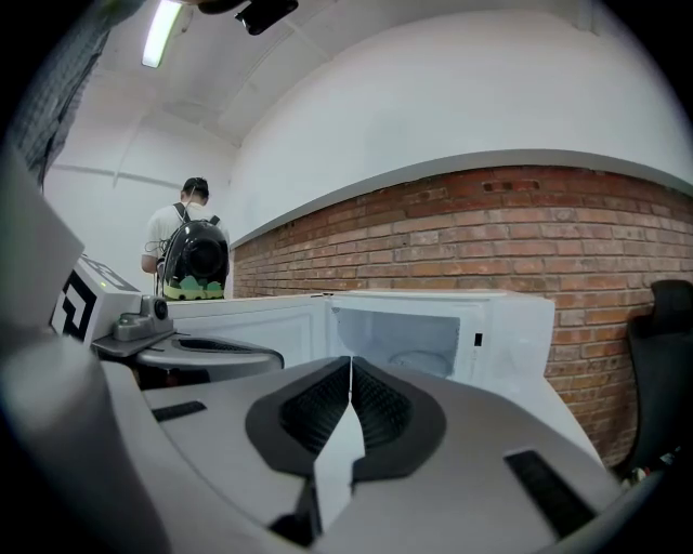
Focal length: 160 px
> camera to the surface at x=301, y=135 distance pls
A rough figure will do. Don't use digits.
thirty-four inches
> Which would the camera see as farther away: the surface at x=321, y=373 or the surface at x=454, y=166?
the surface at x=454, y=166
> The plate at x=426, y=363 or the surface at x=436, y=186, which one's closer?
the plate at x=426, y=363
> Does the surface at x=259, y=229 appear deeper in the image than the surface at x=427, y=335? Reply YES or NO.
YES
> The surface at x=480, y=200 — depth? A rough figure will do. Don't use digits.
nineteen inches
> How far is the surface at x=301, y=135 away from the plate at x=426, y=363? A rough figure will do. Don't use digits.
fifty-three inches
> In the actual world, the surface at x=454, y=166 is how far from the surface at x=427, y=335? A rough figure will do. Don't use digits.
twenty-three inches
